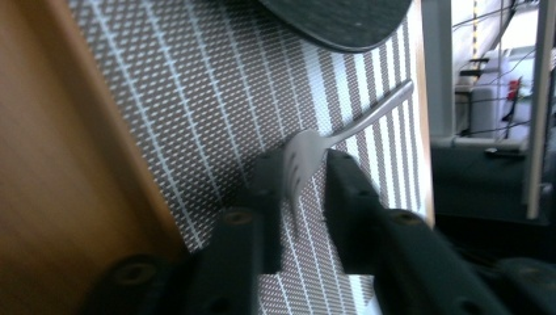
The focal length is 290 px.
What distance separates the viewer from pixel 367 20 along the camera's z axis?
0.428ft

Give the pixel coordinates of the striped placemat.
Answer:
(217, 99)

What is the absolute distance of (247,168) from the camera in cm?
9.7

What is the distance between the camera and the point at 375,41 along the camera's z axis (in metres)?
0.133

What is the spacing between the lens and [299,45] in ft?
0.421

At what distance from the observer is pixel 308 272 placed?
0.499 ft

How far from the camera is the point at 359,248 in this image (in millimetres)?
76

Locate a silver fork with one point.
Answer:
(367, 114)

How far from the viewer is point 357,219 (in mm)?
75

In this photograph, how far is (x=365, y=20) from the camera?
0.129m
